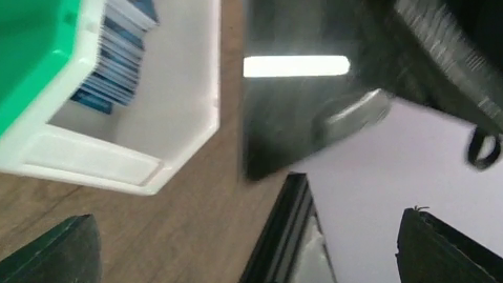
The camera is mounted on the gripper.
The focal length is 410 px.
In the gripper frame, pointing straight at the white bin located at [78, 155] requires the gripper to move down.
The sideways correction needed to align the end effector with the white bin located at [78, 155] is 8.5 cm to the left.
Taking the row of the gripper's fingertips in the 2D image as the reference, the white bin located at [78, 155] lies above it.
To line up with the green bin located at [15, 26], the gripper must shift left.
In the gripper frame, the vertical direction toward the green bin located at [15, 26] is up.
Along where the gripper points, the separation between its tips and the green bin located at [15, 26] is 9.8 cm.
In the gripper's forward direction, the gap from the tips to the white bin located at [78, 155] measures 10.1 cm.
